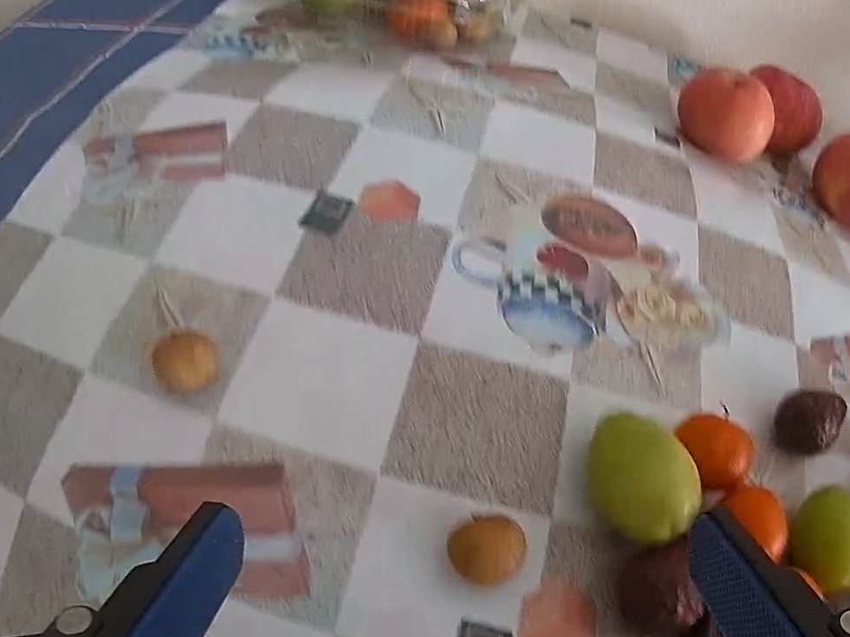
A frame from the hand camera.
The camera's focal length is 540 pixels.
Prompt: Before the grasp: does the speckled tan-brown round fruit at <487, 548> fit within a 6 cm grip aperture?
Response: yes

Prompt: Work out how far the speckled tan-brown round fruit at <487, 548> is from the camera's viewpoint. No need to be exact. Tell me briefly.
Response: 16 cm or so.

